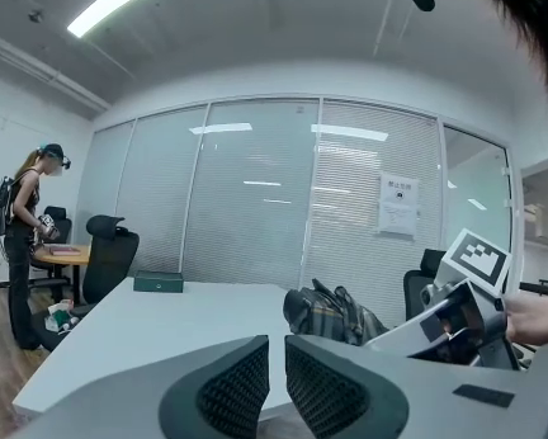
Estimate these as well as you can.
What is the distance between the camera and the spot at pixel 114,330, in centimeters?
about 41.1 centimeters
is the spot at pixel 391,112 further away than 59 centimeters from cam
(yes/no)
yes
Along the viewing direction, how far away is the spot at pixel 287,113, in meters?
about 1.618 meters
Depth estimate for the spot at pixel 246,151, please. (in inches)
about 64.3 inches
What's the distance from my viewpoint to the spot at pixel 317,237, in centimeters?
about 142.3 centimeters
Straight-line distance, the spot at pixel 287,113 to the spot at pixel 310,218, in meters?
about 0.964 meters
